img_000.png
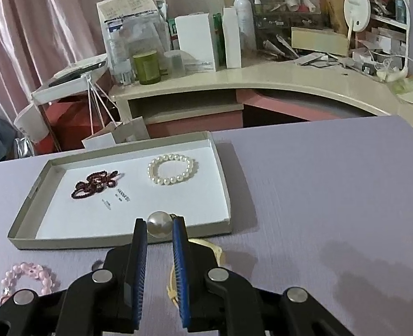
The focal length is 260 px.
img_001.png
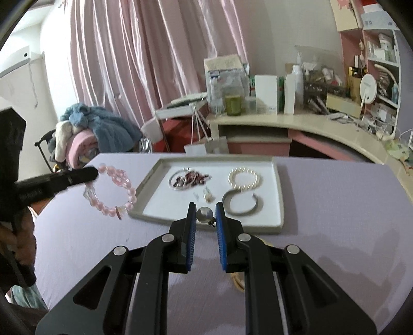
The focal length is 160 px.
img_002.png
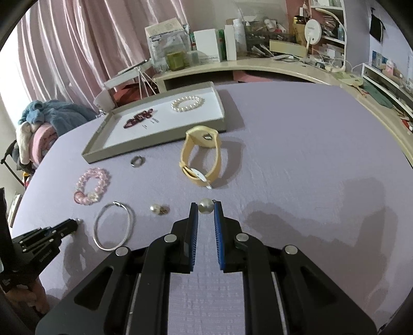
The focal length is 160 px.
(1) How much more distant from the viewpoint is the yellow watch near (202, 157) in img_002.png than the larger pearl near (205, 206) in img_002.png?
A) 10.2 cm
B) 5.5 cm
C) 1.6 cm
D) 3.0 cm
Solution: A
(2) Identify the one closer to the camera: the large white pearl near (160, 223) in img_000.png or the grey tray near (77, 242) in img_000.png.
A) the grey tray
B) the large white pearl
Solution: B
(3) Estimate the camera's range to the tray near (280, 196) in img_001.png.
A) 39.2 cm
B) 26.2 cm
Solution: B
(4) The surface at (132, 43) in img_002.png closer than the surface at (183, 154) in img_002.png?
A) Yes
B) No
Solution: B
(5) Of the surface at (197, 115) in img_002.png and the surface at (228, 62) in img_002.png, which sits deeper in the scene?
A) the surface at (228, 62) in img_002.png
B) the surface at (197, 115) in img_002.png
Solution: A
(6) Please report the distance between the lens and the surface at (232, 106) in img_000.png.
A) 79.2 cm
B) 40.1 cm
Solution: A
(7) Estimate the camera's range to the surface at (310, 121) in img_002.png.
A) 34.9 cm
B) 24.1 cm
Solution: B
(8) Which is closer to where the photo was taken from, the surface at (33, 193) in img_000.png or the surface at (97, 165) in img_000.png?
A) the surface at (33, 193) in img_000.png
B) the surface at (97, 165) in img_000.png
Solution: A
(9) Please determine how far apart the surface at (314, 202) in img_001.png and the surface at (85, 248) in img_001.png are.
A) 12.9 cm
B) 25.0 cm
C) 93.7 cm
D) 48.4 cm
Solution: D
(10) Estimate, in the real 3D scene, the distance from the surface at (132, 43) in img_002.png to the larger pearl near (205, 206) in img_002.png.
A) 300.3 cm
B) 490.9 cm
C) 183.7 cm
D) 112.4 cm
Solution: D
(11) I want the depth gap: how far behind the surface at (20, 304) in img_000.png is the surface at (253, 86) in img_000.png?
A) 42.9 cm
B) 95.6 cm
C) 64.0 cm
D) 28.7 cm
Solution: C
